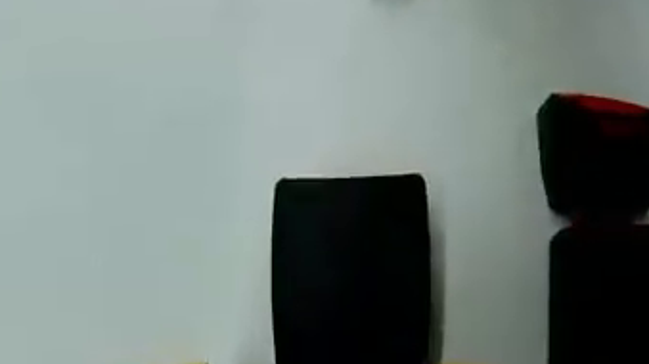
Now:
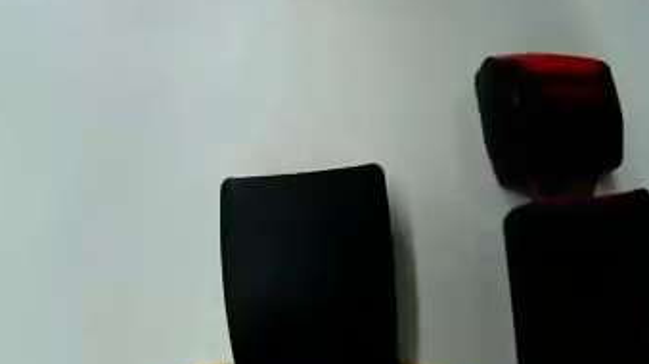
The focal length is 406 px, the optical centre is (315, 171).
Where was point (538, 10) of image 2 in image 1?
[596, 57]
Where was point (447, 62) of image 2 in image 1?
[510, 93]
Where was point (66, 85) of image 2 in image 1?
[145, 64]
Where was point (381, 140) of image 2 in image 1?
[438, 157]
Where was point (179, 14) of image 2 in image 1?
[265, 15]
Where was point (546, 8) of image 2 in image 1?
[603, 56]
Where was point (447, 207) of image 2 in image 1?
[498, 225]
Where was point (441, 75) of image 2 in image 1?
[504, 105]
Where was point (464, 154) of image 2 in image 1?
[518, 178]
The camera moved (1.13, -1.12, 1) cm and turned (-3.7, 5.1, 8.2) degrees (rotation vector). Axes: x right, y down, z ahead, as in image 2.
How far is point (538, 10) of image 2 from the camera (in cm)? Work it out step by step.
In image 1: (596, 57)
Lens distortion: too large to triangulate
Depth by eye ≈ 16.1 cm
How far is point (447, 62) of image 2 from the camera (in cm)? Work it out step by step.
In image 1: (510, 93)
Lens distortion: too large to triangulate
Depth by eye ≈ 15.8 cm
